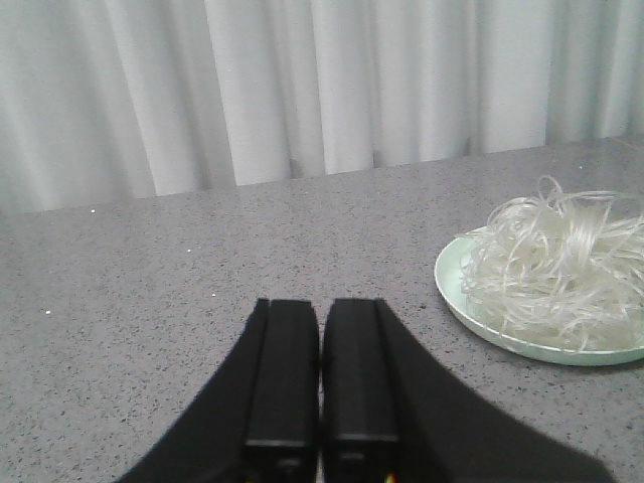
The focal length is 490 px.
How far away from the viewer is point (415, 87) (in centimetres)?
68.0

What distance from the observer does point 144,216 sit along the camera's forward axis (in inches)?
25.51

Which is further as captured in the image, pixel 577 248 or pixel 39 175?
pixel 39 175

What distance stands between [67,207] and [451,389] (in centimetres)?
74.0

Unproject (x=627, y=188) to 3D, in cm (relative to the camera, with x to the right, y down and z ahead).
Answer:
(33.9, -3.4, 55.5)

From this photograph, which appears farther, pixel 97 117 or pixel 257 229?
pixel 97 117

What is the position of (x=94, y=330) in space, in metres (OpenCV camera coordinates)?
(-0.197, 0.096, 0.429)

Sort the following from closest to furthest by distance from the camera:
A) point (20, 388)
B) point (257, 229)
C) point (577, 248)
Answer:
point (577, 248), point (20, 388), point (257, 229)

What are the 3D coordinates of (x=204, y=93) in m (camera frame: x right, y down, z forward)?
(-0.164, -0.175, 0.688)

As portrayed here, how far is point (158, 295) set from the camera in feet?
1.533

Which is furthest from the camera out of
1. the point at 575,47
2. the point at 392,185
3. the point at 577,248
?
the point at 575,47

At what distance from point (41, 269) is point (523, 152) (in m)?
0.627

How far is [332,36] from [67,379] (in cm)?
48.1

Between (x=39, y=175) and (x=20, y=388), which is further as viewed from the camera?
(x=39, y=175)

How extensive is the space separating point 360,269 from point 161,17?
1.379 ft

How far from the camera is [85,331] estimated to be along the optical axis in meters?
0.429

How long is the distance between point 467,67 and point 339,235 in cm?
33.5

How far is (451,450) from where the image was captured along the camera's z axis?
0.063 meters

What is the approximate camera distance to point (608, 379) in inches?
12.33

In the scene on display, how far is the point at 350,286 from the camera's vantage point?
44.3 centimetres

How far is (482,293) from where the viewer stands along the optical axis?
0.342 metres

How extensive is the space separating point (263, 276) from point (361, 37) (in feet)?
1.174

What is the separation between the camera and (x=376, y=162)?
2.434ft
